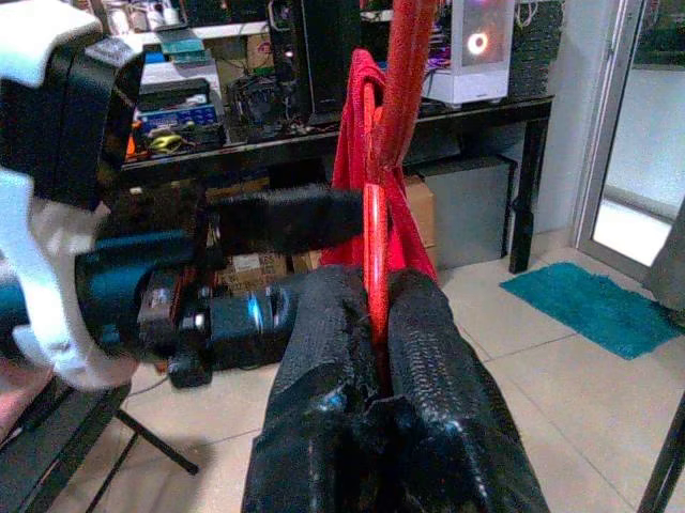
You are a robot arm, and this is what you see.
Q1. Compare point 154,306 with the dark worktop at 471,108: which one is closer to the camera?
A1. Point 154,306

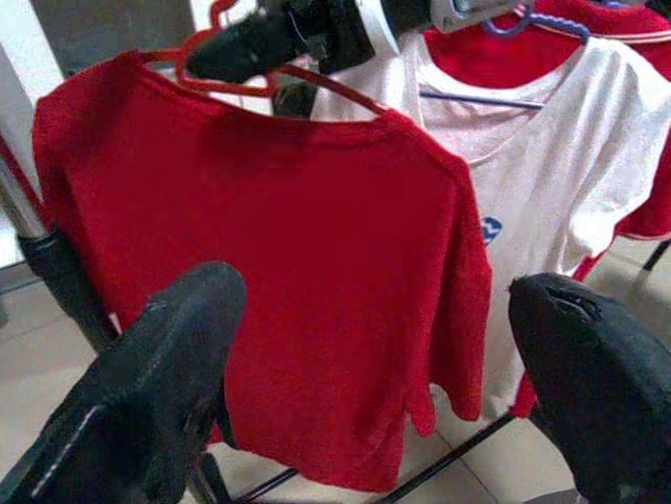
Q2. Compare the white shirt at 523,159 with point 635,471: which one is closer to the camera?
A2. Point 635,471

